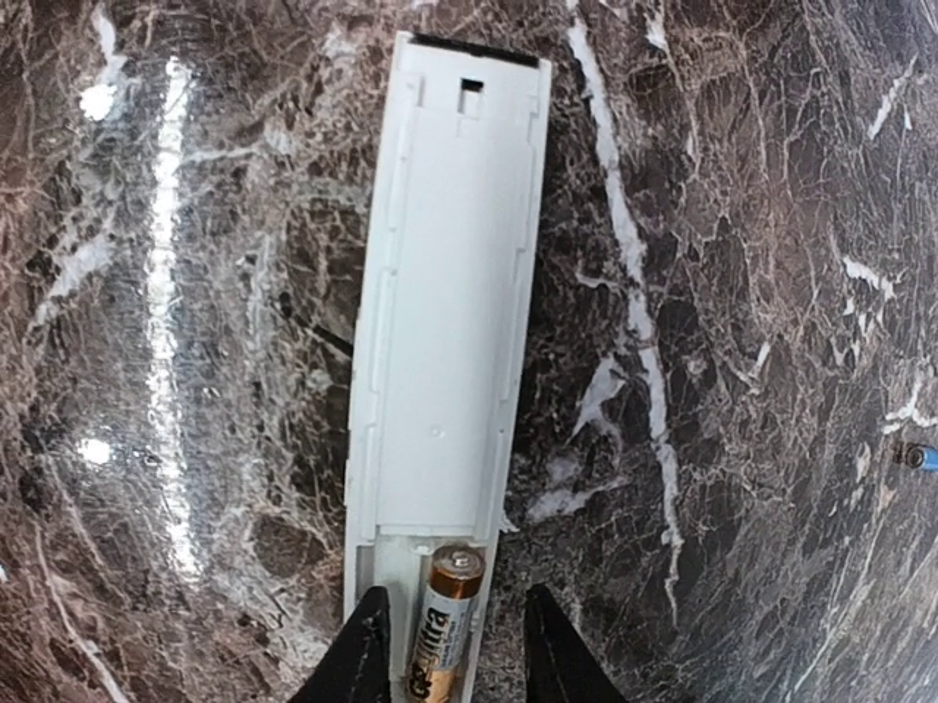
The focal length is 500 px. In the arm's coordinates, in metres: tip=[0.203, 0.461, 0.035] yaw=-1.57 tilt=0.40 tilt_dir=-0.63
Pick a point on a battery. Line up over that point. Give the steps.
Battery: pixel (458, 567)
Going straight down, the gripper lands at: (457, 607)
Offset right in the picture ≈ -0.001 m
Offset up in the picture ≈ 0.013 m
Picture right, in the arm's axes = (cos(yaw), sin(yaw)) = (cos(-1.57), sin(-1.57)) = (0.001, -1.000)
Picture up, in the arm's axes = (-sin(yaw), cos(yaw)) = (1.000, 0.001)
Move = offset right × picture right + offset up × picture up = -0.001 × (0.001, -1.000) + 0.013 × (1.000, 0.001) = (0.013, 0.001) m
Goal = tip + move = (0.203, 0.461) + (0.013, 0.001) = (0.216, 0.462) m
Length of the move = √(0.013² + 0.001²) = 0.013 m
Already lined up (within 0.02 m)? 0.013 < 0.02, so yes
